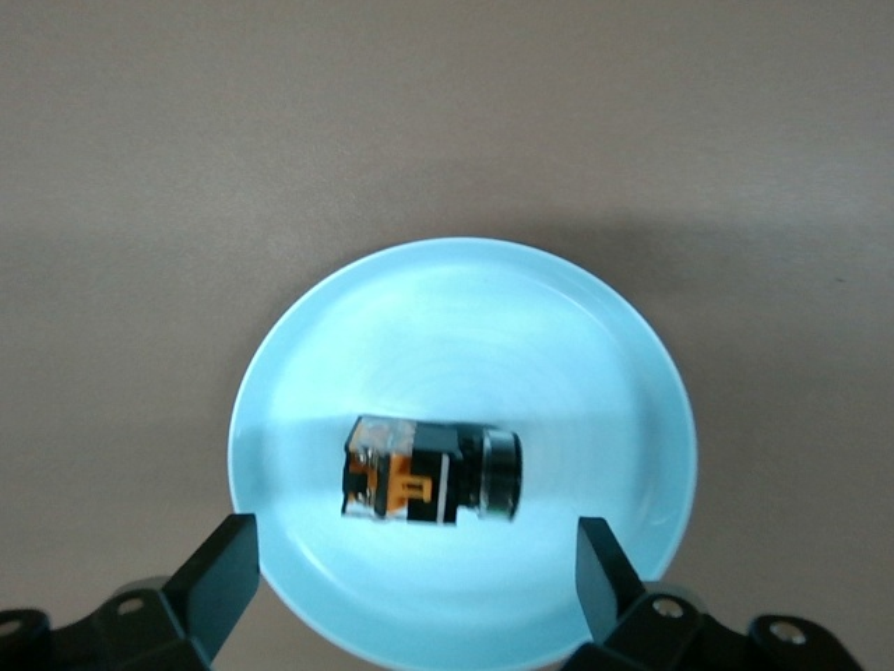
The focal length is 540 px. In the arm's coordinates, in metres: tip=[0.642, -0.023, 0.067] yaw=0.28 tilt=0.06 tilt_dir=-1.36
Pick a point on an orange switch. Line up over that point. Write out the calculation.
Orange switch: pixel (432, 475)
Where the gripper would land: (423, 497)
Error right in the image ≈ 0.003 m
Error up in the image ≈ 0.007 m
Image right, in the arm's axes = (cos(yaw), sin(yaw)) = (cos(0.28), sin(0.28)) = (0.961, 0.276)
Image up, in the arm's axes = (-sin(yaw), cos(yaw)) = (-0.276, 0.961)
Move = error right · image right + error up · image up = 0.003 · (0.961, 0.276) + 0.007 · (-0.276, 0.961) = (0.001, 0.008) m
Goal = tip + move = (0.642, -0.023) + (0.001, 0.008) = (0.643, -0.015) m
Length of the move = √(0.001² + 0.008²) = 0.008 m
Already lined up (within 0.02 m)? 0.008 < 0.02, so yes
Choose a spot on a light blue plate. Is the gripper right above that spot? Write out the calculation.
Light blue plate: pixel (461, 322)
Where the gripper would land: (423, 497)
Error right in the image ≈ 0.015 m
Error up in the image ≈ 0.061 m
Image right, in the arm's axes = (cos(yaw), sin(yaw)) = (cos(0.28), sin(0.28)) = (0.961, 0.276)
Image up, in the arm's axes = (-sin(yaw), cos(yaw)) = (-0.276, 0.961)
Move = error right · image right + error up · image up = 0.015 · (0.961, 0.276) + 0.061 · (-0.276, 0.961) = (-0.002, 0.063) m
Goal = tip + move = (0.642, -0.023) + (-0.002, 0.063) = (0.640, 0.040) m
Length of the move = √((-0.002)² + 0.063²) = 0.063 m
Lined up (within 0.02 m)? 0.063 ≥ 0.02, so no
